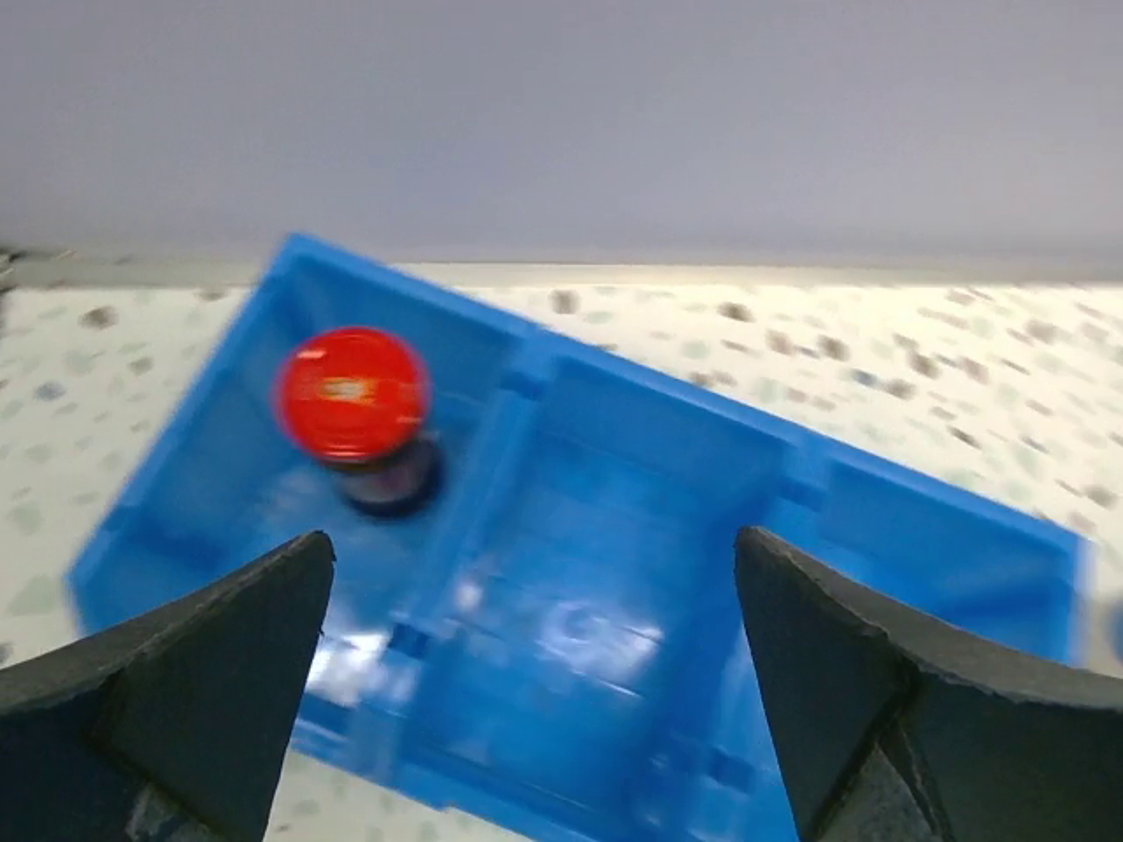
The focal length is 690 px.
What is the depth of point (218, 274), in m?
0.482
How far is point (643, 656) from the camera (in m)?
0.415
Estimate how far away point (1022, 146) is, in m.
0.431
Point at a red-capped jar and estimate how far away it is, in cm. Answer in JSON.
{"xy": [357, 395], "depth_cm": 31.0}
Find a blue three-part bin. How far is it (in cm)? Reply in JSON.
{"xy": [532, 665], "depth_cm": 40.7}
